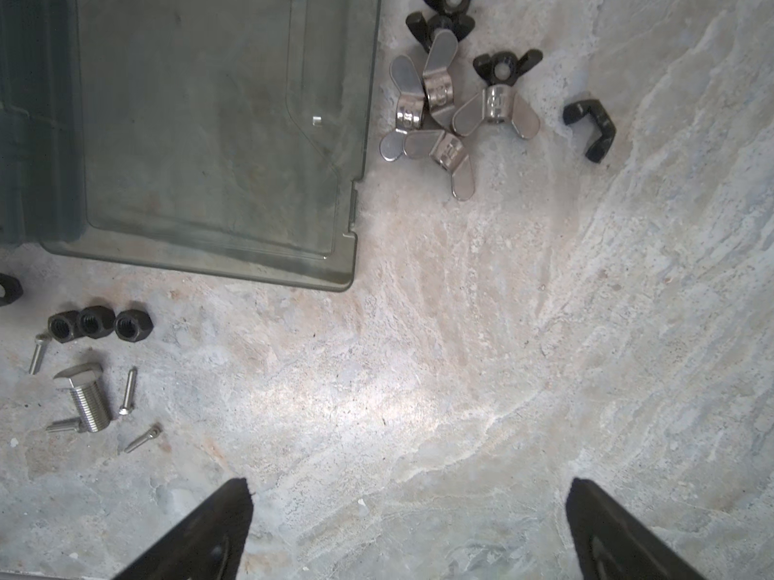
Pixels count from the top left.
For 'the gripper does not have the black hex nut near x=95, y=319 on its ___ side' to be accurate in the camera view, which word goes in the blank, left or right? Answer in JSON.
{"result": "right"}
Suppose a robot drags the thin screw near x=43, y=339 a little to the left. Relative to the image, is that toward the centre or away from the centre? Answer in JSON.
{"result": "away from the centre"}
